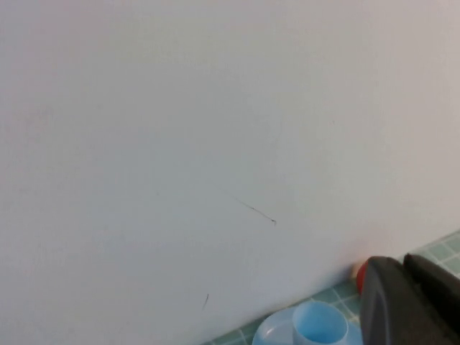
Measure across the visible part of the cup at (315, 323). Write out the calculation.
Real size ≈ 7.9 cm
Opposite edges: (292, 323), (347, 323)
Size in the image = 347 − 292 = 55 px
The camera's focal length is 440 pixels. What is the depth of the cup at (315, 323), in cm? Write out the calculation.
Depth = focal length × real size ÷ size in the image = 440 × 7.9 ÷ 55 = 63.2 cm
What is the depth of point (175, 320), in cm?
63.7
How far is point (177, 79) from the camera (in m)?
0.44
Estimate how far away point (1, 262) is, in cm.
45.3
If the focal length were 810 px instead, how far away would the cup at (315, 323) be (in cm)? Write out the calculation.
Depth = focal length × real size ÷ size in the image = 810 × 7.9 ÷ 55 = 116.3 cm
